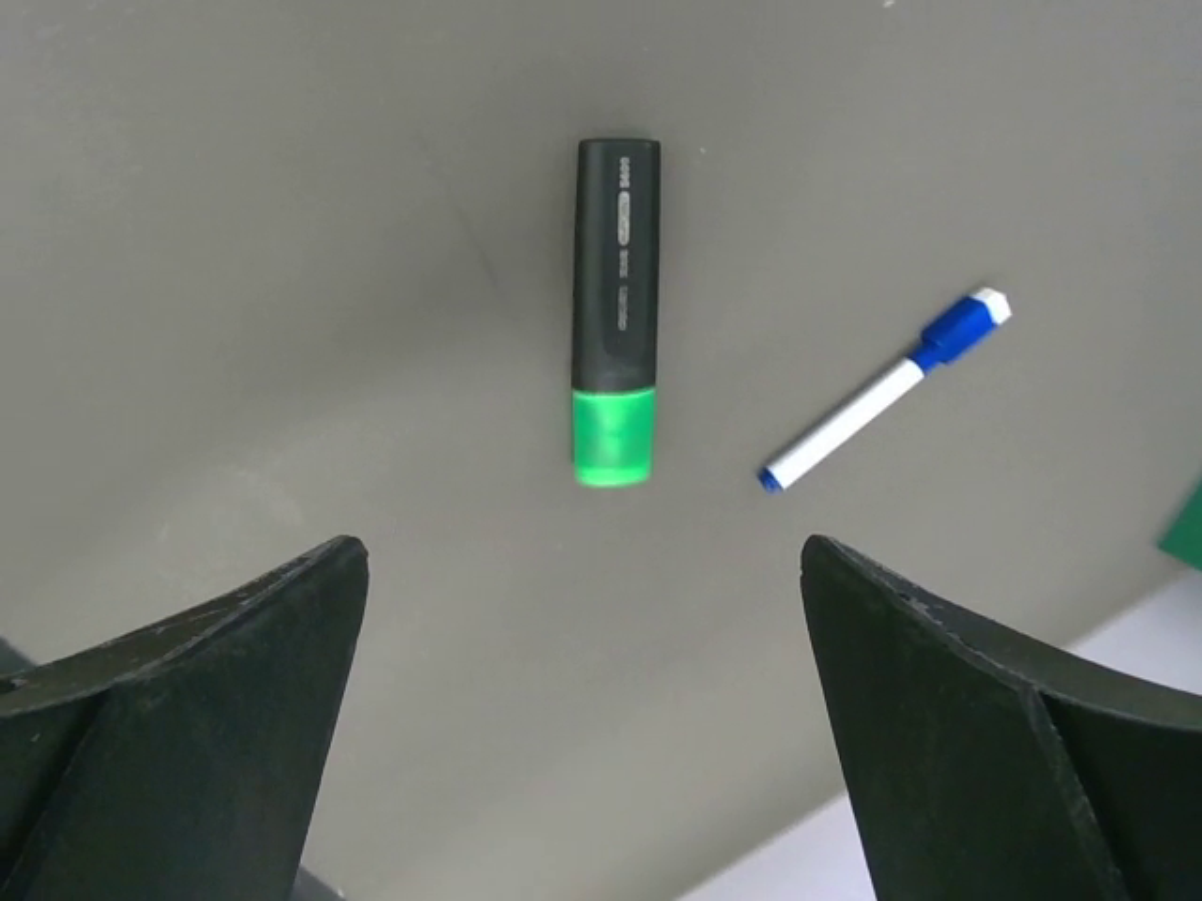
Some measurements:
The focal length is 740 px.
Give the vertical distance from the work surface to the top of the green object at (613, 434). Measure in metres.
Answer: Its top is 0.018m up.
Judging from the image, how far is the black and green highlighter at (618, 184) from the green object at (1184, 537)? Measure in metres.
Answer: It's about 0.361m.
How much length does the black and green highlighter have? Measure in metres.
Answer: Probably 0.105m.
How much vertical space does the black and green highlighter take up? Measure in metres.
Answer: It stands 0.018m high.
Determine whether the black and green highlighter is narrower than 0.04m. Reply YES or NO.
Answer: YES
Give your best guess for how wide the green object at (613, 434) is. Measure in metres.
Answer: 0.026m or so.
